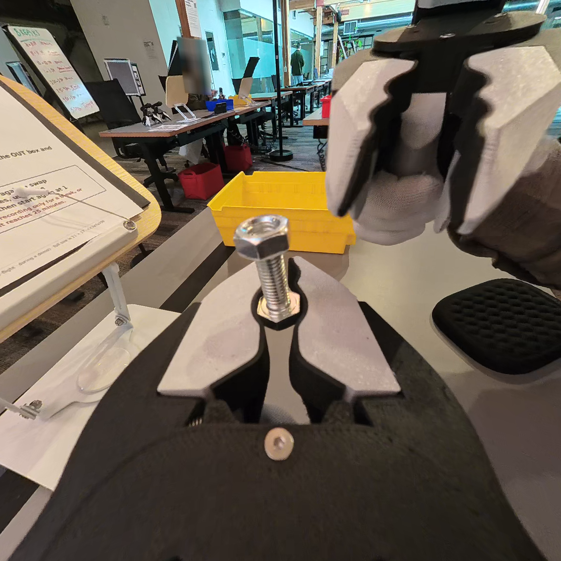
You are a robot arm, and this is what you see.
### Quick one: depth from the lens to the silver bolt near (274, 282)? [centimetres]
8.3 cm

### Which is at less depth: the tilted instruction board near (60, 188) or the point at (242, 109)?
the tilted instruction board near (60, 188)

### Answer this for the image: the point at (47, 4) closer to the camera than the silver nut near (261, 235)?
no

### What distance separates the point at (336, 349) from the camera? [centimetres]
7.4 cm

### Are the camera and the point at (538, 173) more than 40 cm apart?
no

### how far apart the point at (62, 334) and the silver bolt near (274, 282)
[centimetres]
46.3 cm

